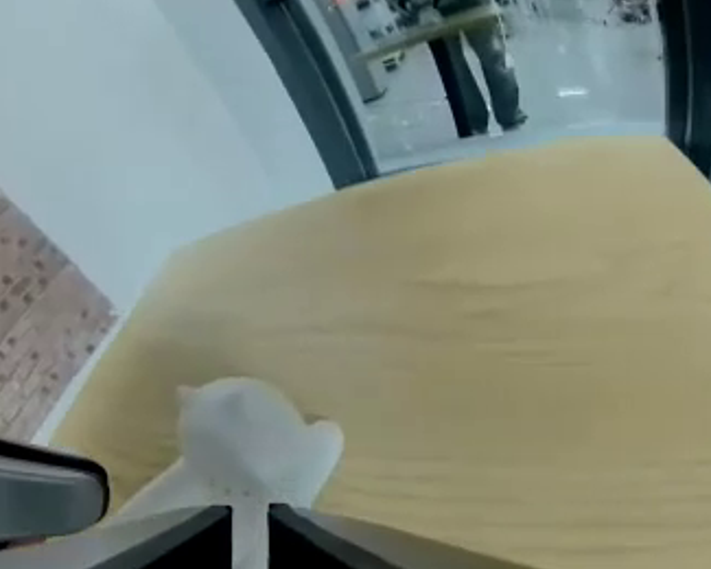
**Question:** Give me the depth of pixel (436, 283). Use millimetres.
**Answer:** 223mm

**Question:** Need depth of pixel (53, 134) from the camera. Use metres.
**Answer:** 0.637m

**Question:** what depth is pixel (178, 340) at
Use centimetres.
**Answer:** 28.3cm

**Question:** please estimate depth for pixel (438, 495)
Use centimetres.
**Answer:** 13.1cm

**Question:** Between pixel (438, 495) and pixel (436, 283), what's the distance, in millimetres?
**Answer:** 129mm

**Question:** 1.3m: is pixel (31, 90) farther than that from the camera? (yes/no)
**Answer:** No

